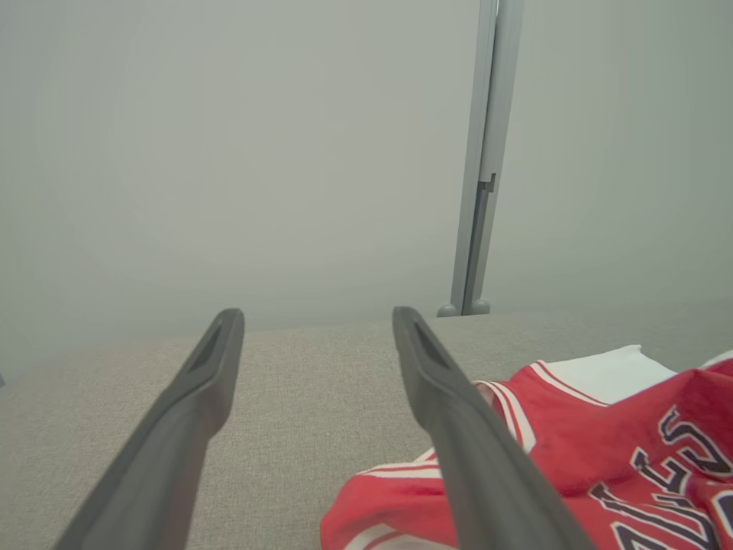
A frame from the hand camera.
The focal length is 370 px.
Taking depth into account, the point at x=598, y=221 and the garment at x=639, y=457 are 0.69 meters apart.
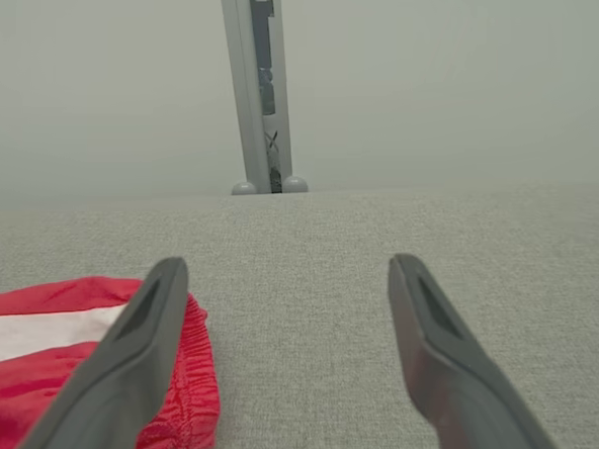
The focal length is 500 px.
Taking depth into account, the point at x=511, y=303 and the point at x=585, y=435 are 0.09 meters apart.
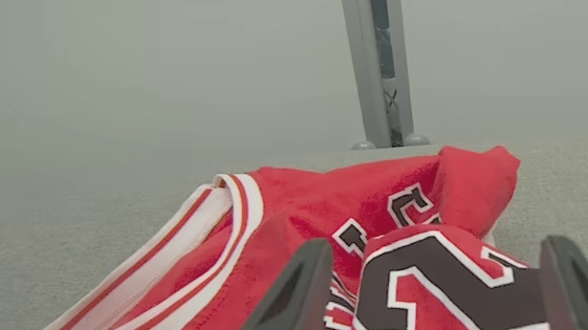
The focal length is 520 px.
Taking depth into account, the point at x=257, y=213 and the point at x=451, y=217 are 0.11 meters apart.
